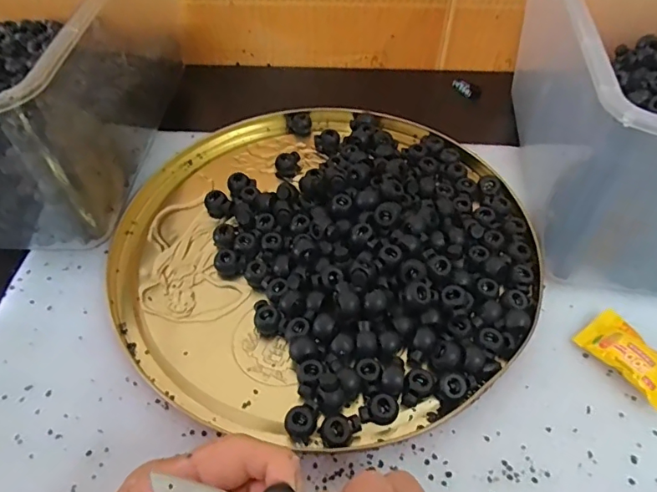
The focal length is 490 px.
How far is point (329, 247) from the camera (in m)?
0.337
